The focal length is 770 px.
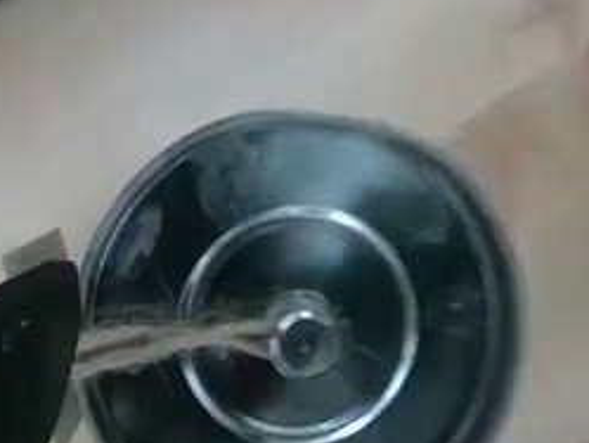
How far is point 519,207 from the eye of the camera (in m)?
0.228

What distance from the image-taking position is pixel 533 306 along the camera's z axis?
23.1 centimetres

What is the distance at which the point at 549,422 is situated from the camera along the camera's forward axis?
0.766ft

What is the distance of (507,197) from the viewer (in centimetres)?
22.8

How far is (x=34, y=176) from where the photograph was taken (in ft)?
0.669

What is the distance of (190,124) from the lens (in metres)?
0.210

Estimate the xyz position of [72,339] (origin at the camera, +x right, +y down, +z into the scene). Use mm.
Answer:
(-30, 16, 105)

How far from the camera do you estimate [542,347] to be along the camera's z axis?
232mm

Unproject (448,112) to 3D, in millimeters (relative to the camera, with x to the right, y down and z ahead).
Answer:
(45, -32, 223)

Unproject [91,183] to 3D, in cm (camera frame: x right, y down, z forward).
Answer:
(-5.5, -1.0, 20.7)

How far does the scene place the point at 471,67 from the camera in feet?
0.734

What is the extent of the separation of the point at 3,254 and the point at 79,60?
2.18 inches

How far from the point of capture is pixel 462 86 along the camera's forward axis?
22.3 cm
